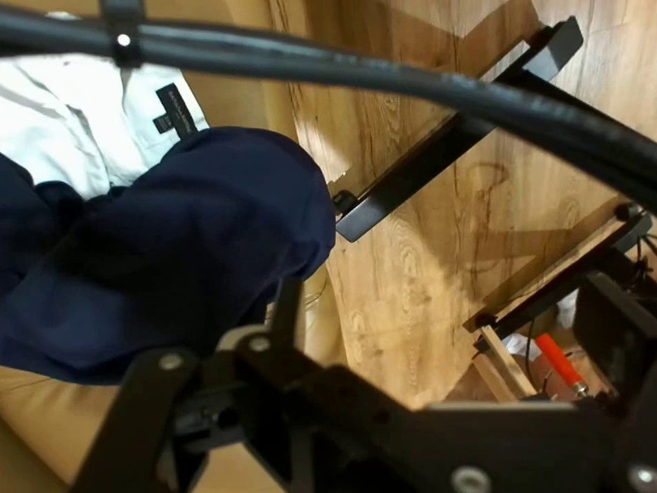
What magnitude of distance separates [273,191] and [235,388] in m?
0.272

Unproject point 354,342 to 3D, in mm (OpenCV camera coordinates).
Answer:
(83, 297, 1557)

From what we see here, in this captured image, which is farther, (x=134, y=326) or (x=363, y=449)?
(x=134, y=326)

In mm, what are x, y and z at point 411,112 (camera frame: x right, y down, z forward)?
(187, -300, 1120)

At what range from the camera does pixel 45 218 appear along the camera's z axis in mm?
382

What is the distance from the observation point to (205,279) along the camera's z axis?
0.365 meters

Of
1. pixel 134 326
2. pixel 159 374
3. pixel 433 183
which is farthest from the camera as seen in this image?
pixel 433 183

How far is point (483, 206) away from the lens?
136.7cm

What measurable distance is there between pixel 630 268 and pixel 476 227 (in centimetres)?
48.3

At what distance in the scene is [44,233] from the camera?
0.378 meters

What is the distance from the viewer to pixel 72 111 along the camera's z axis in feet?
1.355

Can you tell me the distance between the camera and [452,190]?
130.1cm

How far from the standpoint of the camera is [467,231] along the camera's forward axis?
1.408 metres

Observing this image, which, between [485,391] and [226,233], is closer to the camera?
[226,233]

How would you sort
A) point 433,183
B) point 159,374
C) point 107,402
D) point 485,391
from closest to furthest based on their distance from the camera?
point 159,374 → point 107,402 → point 433,183 → point 485,391

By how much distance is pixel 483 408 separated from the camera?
0.315 feet

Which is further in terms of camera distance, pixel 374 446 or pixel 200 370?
pixel 200 370

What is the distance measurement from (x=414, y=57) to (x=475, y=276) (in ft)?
2.439

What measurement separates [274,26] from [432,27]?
328 millimetres

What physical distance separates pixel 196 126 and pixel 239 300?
0.706 ft

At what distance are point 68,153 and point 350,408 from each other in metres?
0.386

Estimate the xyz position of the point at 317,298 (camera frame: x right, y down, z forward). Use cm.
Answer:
(-1.6, 7.9, 75.7)

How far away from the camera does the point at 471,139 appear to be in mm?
1093
